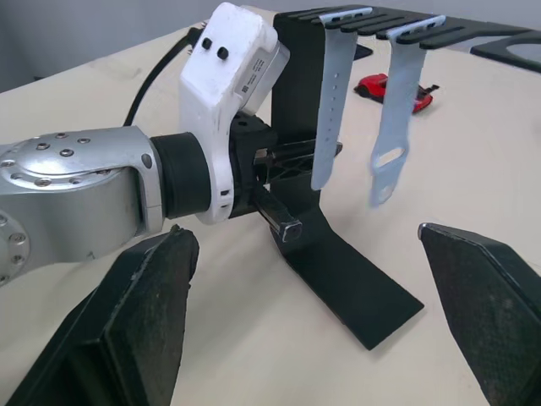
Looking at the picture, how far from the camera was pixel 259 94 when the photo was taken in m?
0.176

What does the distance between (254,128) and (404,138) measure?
0.084 metres

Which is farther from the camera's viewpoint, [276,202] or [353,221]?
[353,221]

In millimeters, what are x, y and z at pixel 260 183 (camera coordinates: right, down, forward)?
(-7, -11, 197)

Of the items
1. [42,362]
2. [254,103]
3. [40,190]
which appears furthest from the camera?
[254,103]

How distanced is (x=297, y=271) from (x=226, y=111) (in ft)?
0.453

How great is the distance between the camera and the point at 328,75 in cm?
15.3

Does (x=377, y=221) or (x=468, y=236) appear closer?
(x=468, y=236)

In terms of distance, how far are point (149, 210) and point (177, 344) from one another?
0.325 feet

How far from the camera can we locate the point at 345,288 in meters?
0.241

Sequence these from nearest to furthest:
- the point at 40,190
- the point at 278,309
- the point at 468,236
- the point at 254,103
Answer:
1. the point at 468,236
2. the point at 40,190
3. the point at 254,103
4. the point at 278,309

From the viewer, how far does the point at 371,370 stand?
202 mm

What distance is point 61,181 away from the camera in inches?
5.49

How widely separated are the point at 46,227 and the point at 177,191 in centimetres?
5.9

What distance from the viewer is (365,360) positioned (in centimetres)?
20.7

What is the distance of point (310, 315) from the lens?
229 mm

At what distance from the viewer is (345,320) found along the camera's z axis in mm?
224

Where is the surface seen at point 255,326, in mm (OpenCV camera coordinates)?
(-11, 84, 225)

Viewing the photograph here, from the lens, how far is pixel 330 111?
0.165 meters

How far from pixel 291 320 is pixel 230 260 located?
2.70 inches

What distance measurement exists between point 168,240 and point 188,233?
0.018m

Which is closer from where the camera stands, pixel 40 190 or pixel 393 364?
pixel 40 190

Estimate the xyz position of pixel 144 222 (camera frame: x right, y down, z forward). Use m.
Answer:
(-0.067, 0.011, 0.172)
